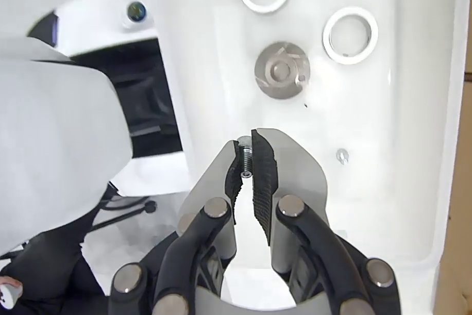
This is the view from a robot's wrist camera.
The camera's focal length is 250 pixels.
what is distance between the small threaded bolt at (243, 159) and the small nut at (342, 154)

17.2 cm

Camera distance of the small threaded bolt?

12.5 cm

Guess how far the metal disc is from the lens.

23.6 cm

